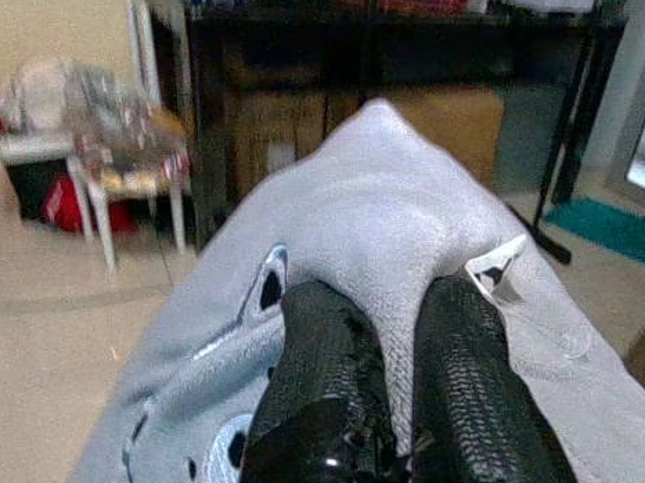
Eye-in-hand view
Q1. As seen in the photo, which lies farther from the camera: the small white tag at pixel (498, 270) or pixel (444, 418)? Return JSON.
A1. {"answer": "small white tag at pixel (498, 270)"}

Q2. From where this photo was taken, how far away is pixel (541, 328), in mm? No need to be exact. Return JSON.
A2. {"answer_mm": 135}

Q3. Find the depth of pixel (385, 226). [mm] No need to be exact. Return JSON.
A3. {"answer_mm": 88}

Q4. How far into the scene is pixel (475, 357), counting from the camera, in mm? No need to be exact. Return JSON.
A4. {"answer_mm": 67}

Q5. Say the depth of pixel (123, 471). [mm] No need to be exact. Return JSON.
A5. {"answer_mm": 138}

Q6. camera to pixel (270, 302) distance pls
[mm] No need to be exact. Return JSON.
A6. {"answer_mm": 115}

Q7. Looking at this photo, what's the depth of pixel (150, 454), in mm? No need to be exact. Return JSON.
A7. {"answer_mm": 130}

